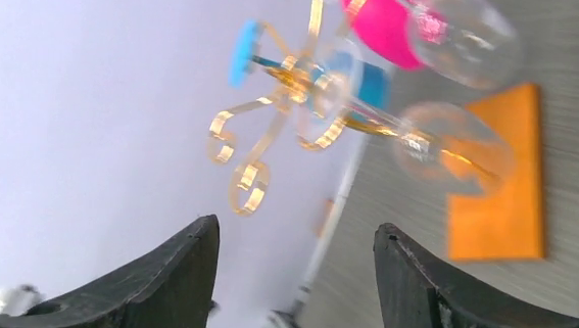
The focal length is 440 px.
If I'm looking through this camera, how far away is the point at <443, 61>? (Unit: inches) 14.9 inches
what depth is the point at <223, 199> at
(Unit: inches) 31.6 inches
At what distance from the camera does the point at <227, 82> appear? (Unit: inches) 29.7 inches
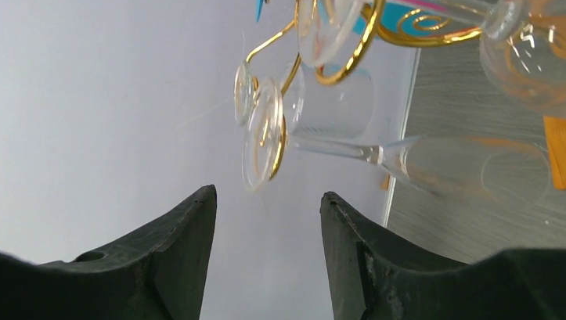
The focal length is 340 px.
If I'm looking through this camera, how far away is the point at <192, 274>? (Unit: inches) 4.1 inches
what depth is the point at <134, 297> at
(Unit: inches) 2.4 inches
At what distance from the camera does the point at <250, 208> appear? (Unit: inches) 25.4 inches
